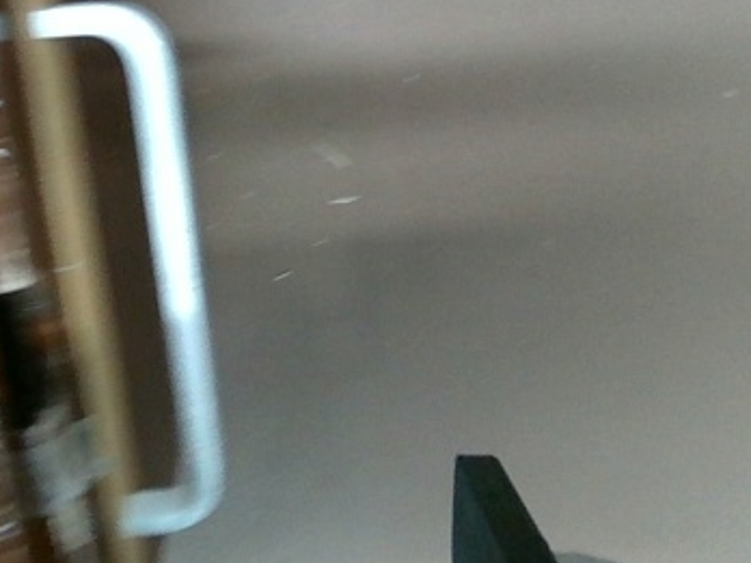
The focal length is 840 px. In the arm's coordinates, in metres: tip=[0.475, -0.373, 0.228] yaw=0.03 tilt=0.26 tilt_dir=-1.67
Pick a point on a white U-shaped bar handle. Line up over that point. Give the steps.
White U-shaped bar handle: pixel (171, 272)
Where the gripper would land: (251, 134)
Offset right in the picture: about -0.016 m
Offset up in the picture: about 0.008 m (as if seen from straight overhead; perspective puts the point's pixel below the landing spot)
Picture right, in the arm's axes = (cos(yaw), sin(yaw)) = (cos(0.03), sin(0.03)) = (1.000, 0.030)
Picture up, in the arm's axes = (-sin(yaw), cos(yaw)) = (-0.030, 1.000)
Move = offset right * picture right + offset up * picture up = -0.016 * (1.000, 0.030) + 0.008 * (-0.030, 1.000) = (-0.016, 0.008) m
Target = tip + move = (0.475, -0.373) + (-0.016, 0.008) = (0.459, -0.365) m
Distance to move = sqrt((-0.016)^2 + 0.008^2) = 0.018 m
Already lined up (within 0.02 m)? 0.018 < 0.02, so yes
